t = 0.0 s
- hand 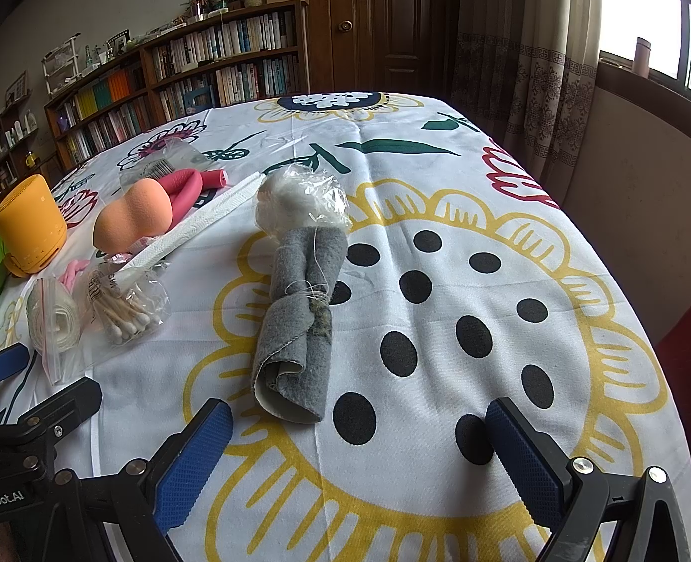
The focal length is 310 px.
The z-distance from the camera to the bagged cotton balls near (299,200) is 14.6 cm.
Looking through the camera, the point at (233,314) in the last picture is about 14.1 cm away.
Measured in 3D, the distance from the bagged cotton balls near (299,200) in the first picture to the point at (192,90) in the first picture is 165.9 cm.
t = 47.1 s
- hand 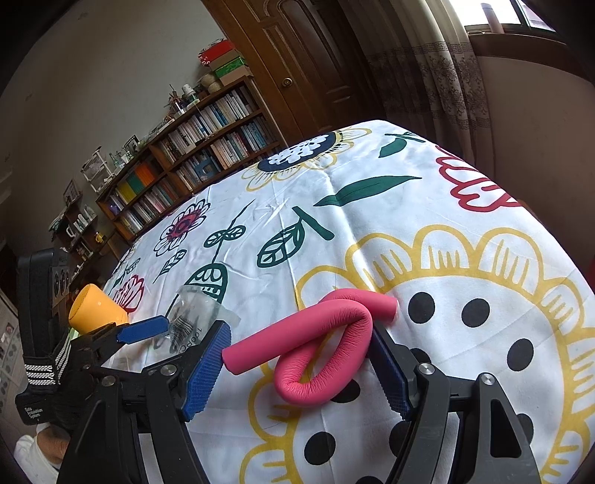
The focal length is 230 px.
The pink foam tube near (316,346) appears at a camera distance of 11.1 cm.
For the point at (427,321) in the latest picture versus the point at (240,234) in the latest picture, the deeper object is the point at (240,234) in the latest picture.
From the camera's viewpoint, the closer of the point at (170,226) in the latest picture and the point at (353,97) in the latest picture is the point at (170,226) in the latest picture.
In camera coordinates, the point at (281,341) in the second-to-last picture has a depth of 10.2 cm.
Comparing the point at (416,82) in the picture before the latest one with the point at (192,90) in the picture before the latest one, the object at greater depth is the point at (416,82) in the picture before the latest one.
